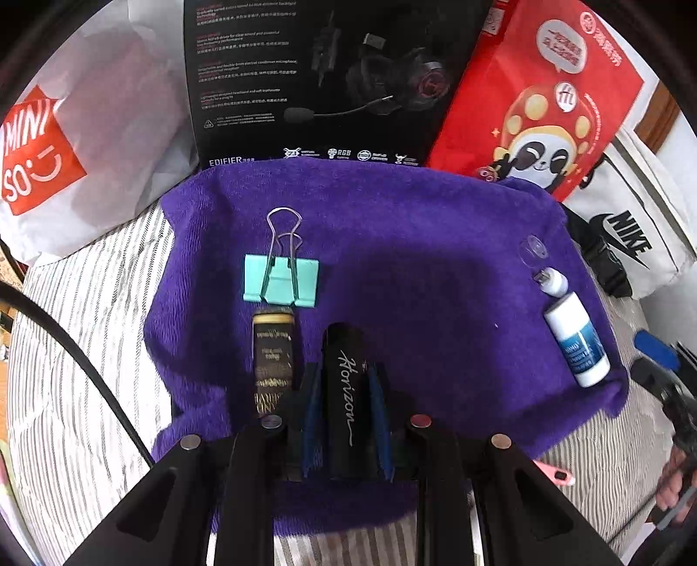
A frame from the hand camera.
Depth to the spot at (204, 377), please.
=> 10.3 cm
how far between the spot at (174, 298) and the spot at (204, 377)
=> 4.0 cm
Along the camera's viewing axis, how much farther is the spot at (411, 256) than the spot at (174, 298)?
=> 7.3 cm
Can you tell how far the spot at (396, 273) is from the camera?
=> 17.5 cm
